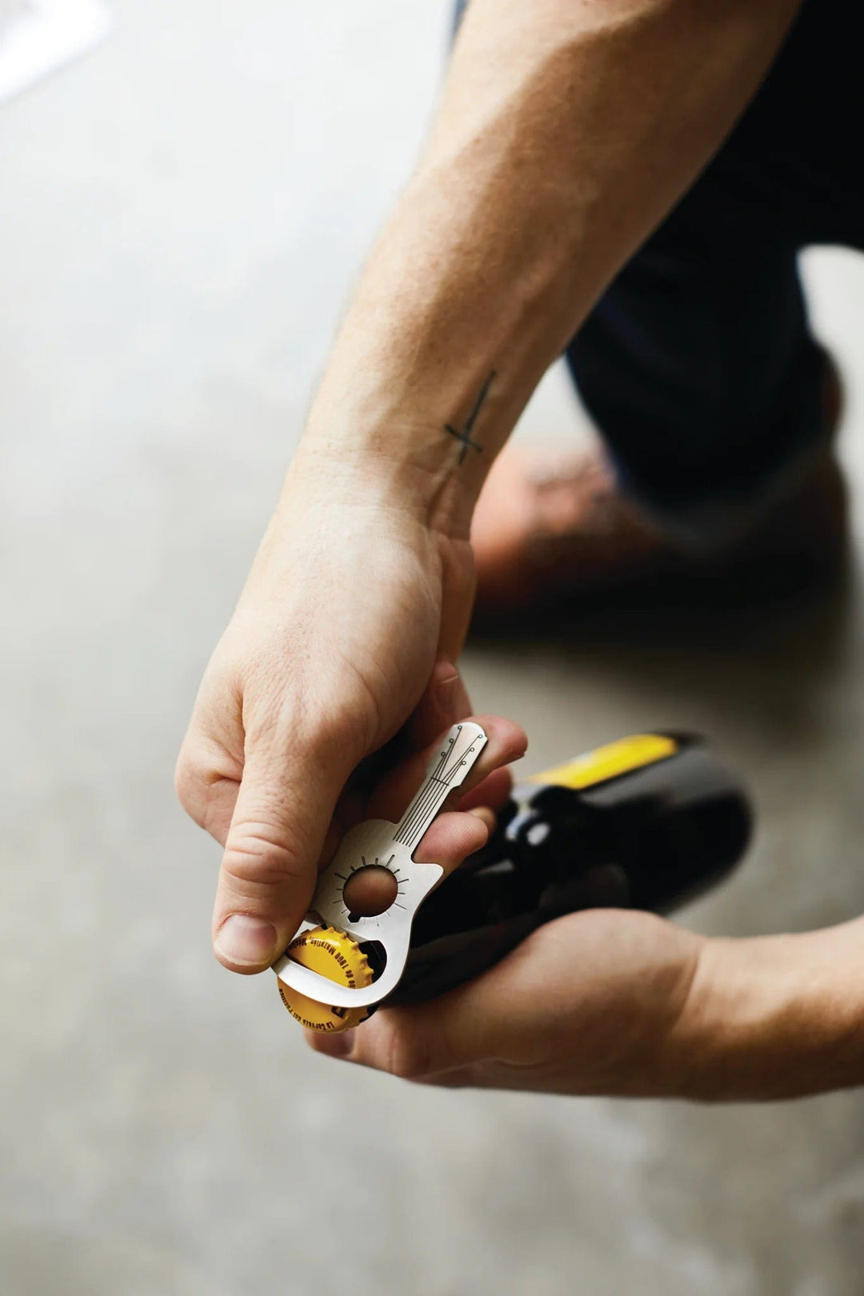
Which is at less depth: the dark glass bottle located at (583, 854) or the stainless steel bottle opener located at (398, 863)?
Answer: The stainless steel bottle opener
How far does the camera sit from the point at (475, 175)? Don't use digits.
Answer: Sixty centimetres
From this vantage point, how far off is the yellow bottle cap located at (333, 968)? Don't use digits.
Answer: Fifty centimetres
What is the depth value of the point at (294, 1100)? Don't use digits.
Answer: Eighty-one centimetres
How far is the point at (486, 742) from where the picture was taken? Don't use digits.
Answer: Fifty-four centimetres
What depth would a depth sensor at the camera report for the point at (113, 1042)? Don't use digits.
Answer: Eighty-four centimetres
